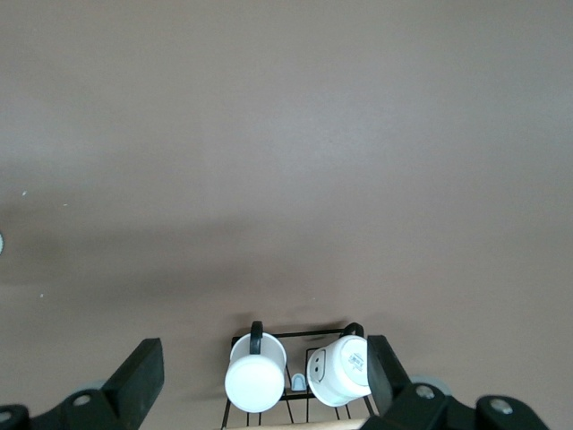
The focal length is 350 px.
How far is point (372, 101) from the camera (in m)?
0.601
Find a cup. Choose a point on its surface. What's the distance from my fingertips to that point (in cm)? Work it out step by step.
Where the fingertips would meet: pixel (265, 342), depth ≈ 16.4 cm
Cup: pixel (255, 372), depth ≈ 50.6 cm
Ahead = object depth - fingertip depth = 50.6 - 16.4 = 34.2 cm
Right of the fingertips ≈ -3.8 cm
Down from the fingertips ≈ 16.9 cm
Straight-line distance = sqrt(ahead^2 + right^2 + down^2) = sqrt(34.2^2 + (-3.8)^2 + 16.9^2) = 38.3 cm
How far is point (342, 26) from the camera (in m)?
0.582
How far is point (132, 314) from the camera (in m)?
0.640
